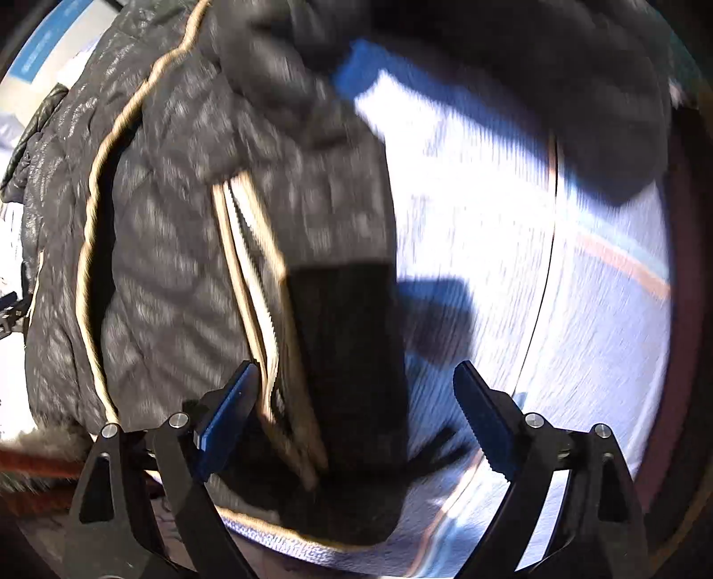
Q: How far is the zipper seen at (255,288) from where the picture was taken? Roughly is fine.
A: 117 millimetres
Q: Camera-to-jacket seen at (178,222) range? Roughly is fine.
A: 122 millimetres
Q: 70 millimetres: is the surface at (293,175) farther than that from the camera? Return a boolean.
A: true
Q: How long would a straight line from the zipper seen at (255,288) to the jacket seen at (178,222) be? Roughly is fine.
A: 62 millimetres
